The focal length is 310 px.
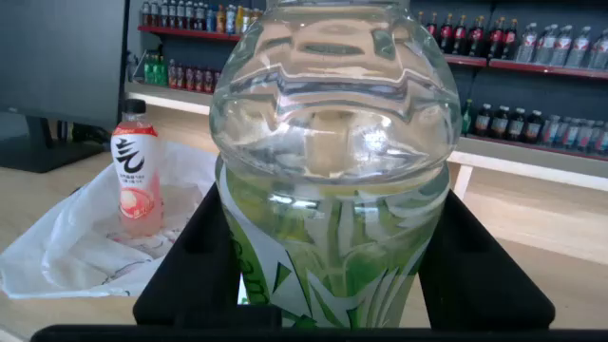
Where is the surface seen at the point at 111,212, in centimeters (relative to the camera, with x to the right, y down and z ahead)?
(-30.0, 6.5, 49.1)

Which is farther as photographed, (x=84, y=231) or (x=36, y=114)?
(x=36, y=114)

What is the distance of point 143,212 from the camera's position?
0.47 metres

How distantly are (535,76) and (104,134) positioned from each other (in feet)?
6.77

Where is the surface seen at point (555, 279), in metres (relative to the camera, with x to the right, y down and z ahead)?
(0.405, 0.175, 0.497)

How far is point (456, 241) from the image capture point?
8.6 centimetres

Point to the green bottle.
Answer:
(332,190)

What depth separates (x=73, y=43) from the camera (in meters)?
0.68

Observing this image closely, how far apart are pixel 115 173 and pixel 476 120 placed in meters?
1.83

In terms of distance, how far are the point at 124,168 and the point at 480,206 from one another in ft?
2.01

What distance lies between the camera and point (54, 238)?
0.40 m

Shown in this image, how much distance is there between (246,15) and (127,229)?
72.22 inches

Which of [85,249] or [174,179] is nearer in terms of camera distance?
[85,249]

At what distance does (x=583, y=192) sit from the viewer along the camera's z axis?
0.53 m

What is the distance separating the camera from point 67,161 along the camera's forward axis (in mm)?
733

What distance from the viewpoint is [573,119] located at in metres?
1.57

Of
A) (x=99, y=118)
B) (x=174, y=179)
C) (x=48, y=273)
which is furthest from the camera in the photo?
(x=99, y=118)

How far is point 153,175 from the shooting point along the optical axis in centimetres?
46.7
